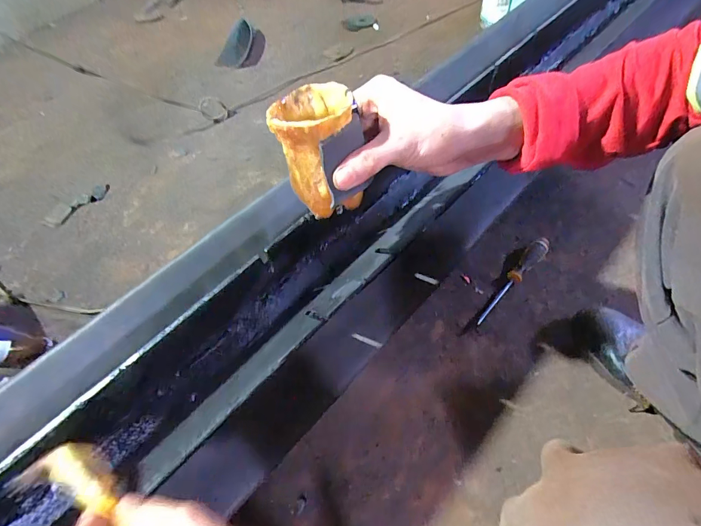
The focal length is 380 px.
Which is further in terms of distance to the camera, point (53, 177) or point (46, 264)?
point (53, 177)

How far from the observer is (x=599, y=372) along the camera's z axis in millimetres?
581

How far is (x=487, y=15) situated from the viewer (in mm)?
1121

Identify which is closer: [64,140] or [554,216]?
[554,216]

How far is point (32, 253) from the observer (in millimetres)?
785

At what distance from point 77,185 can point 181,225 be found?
0.929ft

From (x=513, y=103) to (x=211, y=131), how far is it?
0.883m

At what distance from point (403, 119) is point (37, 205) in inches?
37.10

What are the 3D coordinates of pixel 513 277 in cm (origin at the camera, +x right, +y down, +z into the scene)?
(29.0, 2.6, 67.6)

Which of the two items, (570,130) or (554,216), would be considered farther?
(554,216)

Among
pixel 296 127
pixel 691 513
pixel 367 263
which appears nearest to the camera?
pixel 691 513

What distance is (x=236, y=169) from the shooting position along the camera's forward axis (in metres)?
0.883

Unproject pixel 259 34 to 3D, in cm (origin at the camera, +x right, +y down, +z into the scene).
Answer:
(-28.4, -71.0, 117.7)

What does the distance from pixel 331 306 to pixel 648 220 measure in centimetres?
30.0

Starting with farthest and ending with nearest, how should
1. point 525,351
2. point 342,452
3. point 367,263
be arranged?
point 525,351 > point 342,452 > point 367,263

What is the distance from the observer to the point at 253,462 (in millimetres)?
354

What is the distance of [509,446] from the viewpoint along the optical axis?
1.792 feet

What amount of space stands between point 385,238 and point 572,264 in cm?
46.5

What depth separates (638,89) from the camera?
0.301 metres

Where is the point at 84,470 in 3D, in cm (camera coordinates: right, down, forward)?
(-18.6, 14.5, 26.4)

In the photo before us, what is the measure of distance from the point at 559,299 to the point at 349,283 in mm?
473

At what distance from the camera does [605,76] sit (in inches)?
11.77

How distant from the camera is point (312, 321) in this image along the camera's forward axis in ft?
1.150
